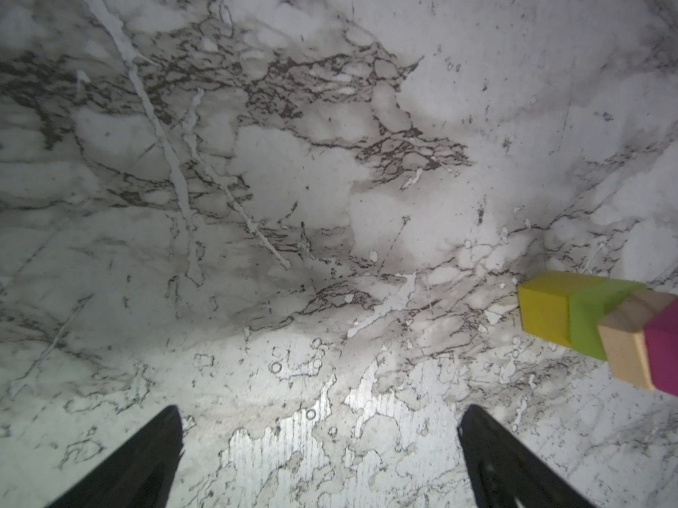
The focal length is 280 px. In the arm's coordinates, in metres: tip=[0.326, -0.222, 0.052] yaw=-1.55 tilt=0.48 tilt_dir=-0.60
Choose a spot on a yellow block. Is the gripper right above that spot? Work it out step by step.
Yellow block: at (543, 293)
Where the gripper would land: (288, 363)
Gap right in the picture ≈ 0.142 m
Gap up in the picture ≈ 0.028 m
Picture right, in the arm's axes = (cos(yaw), sin(yaw)) = (cos(-1.55), sin(-1.55)) = (0.021, -1.000)
Picture up, in the arm's axes = (-sin(yaw), cos(yaw)) = (1.000, 0.021)
Move = gap right * picture right + gap up * picture up = 0.142 * (0.021, -1.000) + 0.028 * (1.000, 0.021) = (0.031, -0.141) m
Target = tip + move = (0.326, -0.222) + (0.031, -0.141) = (0.357, -0.363) m
Distance to move = sqrt(0.031^2 + (-0.141)^2) = 0.144 m
Lined up (within 0.02 m)? 0.144 >= 0.02, so no
